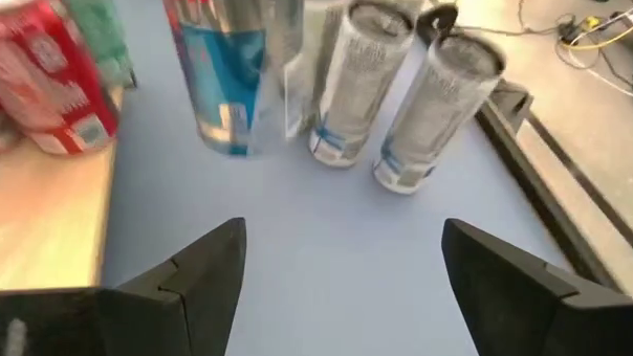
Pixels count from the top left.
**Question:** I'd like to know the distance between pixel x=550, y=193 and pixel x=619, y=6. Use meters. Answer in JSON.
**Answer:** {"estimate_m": 3.702}

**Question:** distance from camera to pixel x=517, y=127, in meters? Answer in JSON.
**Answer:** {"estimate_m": 0.885}

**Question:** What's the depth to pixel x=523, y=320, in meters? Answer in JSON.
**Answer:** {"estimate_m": 0.069}

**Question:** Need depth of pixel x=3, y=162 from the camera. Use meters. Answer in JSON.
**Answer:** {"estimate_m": 0.253}

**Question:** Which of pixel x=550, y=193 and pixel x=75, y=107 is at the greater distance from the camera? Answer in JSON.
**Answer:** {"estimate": "pixel x=550, y=193"}

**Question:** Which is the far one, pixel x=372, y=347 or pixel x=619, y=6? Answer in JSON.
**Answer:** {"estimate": "pixel x=619, y=6"}

